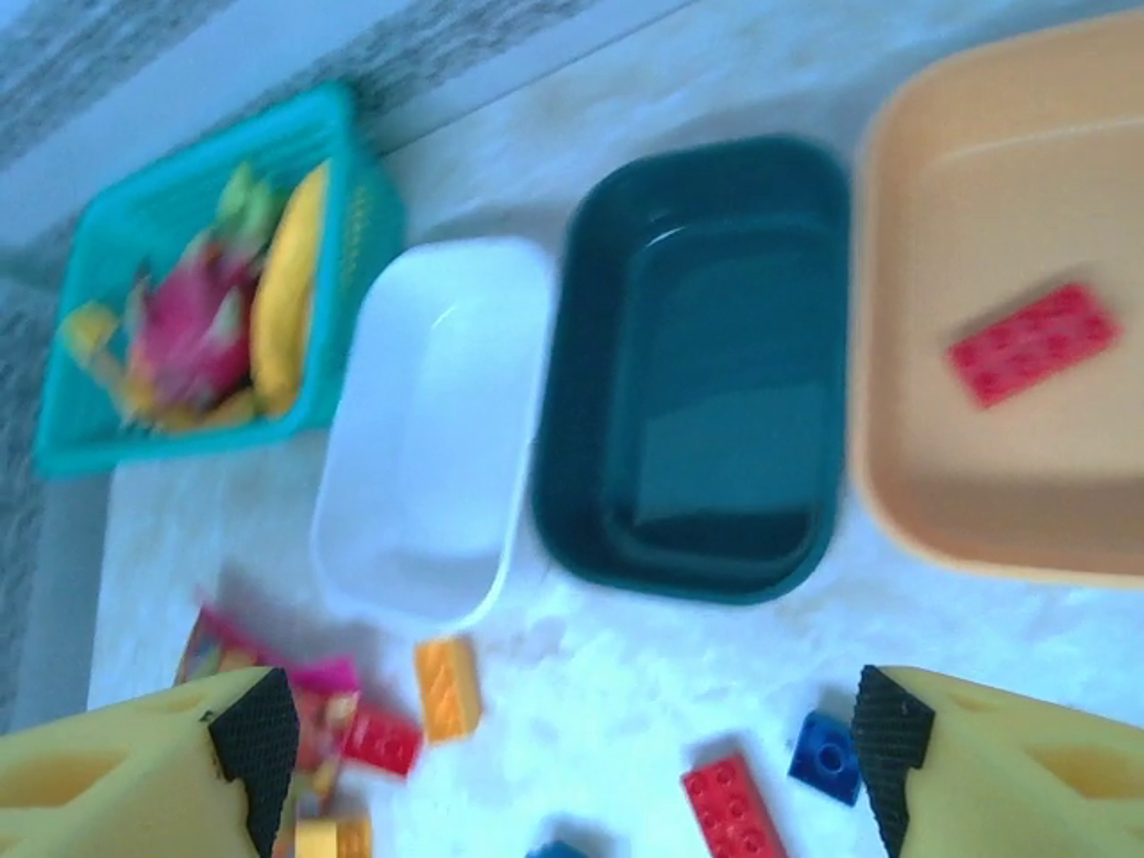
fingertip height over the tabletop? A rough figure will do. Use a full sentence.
The fingertips are 0.31 m off the tabletop.
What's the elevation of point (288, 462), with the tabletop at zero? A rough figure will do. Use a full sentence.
Point (288, 462) is 0.00 m above the tabletop.
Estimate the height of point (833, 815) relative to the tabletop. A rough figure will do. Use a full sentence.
Relative to the tabletop, the height of point (833, 815) is 0.00 m.
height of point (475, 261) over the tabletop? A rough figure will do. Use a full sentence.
Relative to the tabletop, the height of point (475, 261) is 0.05 m.
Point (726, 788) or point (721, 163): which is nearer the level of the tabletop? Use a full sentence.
The one that's lower is point (726, 788).
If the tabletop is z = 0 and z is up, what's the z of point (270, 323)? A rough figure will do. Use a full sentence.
Relative to the tabletop, the height of point (270, 323) is 0.06 m.
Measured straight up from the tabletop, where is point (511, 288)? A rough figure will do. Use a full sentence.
Point (511, 288) is 0.02 m above the tabletop.
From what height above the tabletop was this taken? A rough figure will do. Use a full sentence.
The lens's height over the tabletop is 0.39 m.
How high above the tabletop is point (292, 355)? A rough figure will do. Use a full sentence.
Point (292, 355) is 0.05 m above the tabletop.
